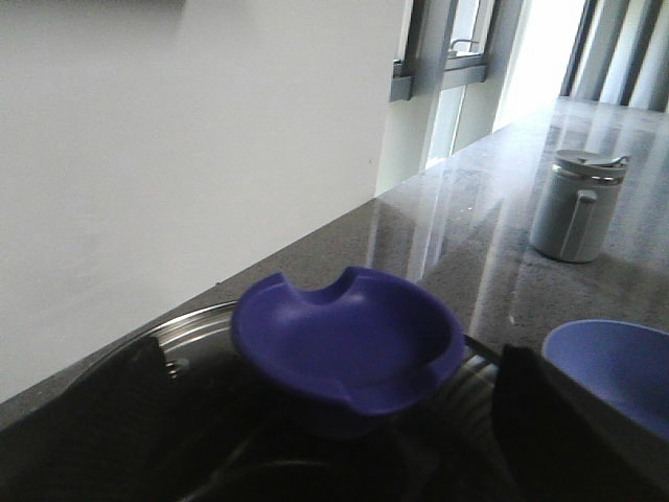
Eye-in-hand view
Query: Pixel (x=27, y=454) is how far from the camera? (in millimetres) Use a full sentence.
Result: Relative to the camera, pixel (x=27, y=454) sits at a depth of 65 millimeters.
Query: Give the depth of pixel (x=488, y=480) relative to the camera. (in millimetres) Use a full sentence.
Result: From where the picture was taken, pixel (x=488, y=480) is about 147 millimeters away.
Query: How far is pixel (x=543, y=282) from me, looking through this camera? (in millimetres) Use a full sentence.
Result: Looking through the camera, pixel (x=543, y=282) is about 595 millimeters away.
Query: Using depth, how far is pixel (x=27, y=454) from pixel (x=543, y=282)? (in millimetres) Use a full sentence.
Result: Between pixel (x=27, y=454) and pixel (x=543, y=282), the distance is 599 millimeters.
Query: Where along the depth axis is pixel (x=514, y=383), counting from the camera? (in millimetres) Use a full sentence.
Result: Measured from the camera, pixel (x=514, y=383) is 108 millimeters away.
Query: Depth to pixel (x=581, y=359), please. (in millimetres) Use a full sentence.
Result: In this image, the depth of pixel (x=581, y=359) is roughly 391 millimeters.
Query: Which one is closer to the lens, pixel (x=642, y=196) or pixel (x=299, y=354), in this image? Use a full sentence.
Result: Looking at pixel (x=642, y=196) and pixel (x=299, y=354), the camera sits closer to pixel (x=299, y=354).
